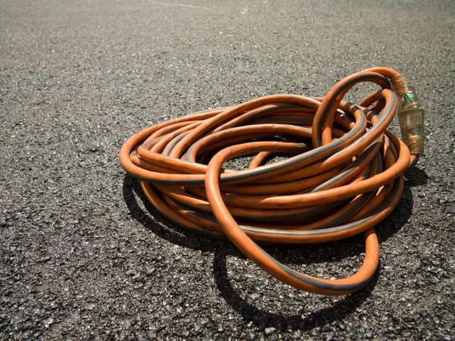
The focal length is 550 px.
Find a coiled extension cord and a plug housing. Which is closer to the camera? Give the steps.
Coiled extension cord: pixel (293, 186), depth ≈ 68.7 cm
Plug housing: pixel (409, 114), depth ≈ 76.1 cm
Depths: 68.7 < 76.1
Closer to the camera: coiled extension cord
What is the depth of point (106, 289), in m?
0.65
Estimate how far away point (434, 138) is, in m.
0.87
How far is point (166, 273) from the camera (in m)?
0.66
